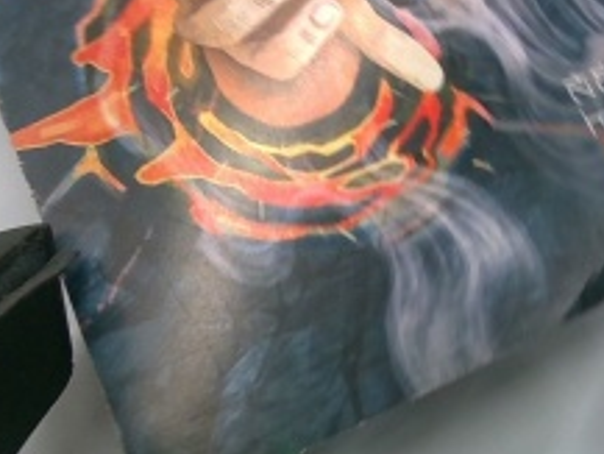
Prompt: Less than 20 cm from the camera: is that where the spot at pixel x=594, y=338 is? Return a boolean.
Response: True

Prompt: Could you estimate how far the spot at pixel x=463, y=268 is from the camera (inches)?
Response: Its depth is about 3.5 in.

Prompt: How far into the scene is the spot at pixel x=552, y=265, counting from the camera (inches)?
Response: 3.5 in, roughly.

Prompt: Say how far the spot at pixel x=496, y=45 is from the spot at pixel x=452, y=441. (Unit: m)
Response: Straight line: 0.067 m.

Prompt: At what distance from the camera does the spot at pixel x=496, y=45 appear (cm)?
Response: Roughly 9.9 cm from the viewpoint.

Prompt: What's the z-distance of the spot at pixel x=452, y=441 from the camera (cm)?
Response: Looks like 10.2 cm.

